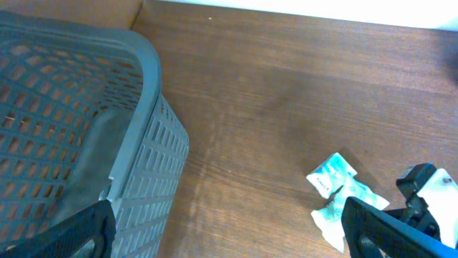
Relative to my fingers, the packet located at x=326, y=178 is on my right.
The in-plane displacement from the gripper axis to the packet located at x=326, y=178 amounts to 175 mm right and 190 mm down.
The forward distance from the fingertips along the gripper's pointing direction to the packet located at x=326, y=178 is 267 mm.
